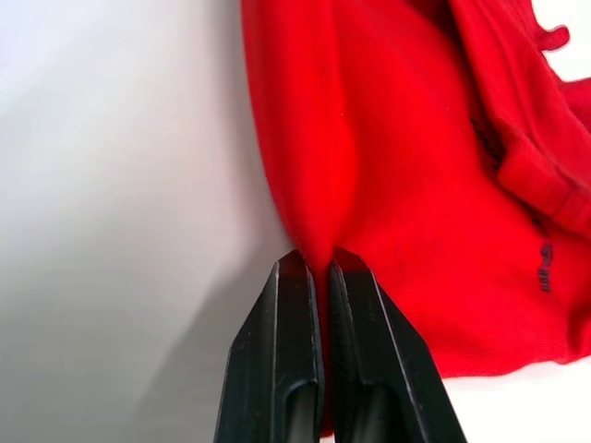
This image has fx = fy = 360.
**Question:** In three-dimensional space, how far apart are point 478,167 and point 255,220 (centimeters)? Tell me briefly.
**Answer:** 9.1 cm or so.

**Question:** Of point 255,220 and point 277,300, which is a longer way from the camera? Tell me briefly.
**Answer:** Probably point 255,220.

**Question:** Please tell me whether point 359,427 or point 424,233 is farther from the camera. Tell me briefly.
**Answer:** Point 424,233, it's more distant.

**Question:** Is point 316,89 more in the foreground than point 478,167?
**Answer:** Yes

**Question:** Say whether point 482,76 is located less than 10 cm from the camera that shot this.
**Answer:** No

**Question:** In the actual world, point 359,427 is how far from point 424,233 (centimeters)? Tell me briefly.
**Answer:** approx 6.9 cm

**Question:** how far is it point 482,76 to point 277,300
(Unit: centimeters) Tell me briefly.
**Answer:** Approximately 13.6 cm.

